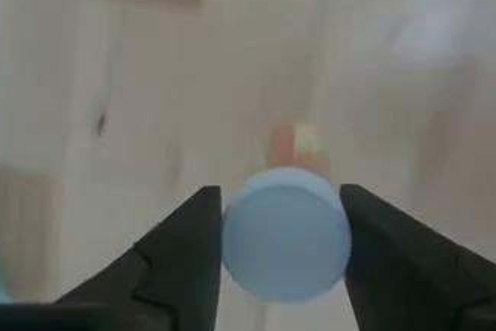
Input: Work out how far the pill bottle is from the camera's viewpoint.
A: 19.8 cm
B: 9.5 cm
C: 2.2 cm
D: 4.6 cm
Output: B: 9.5 cm
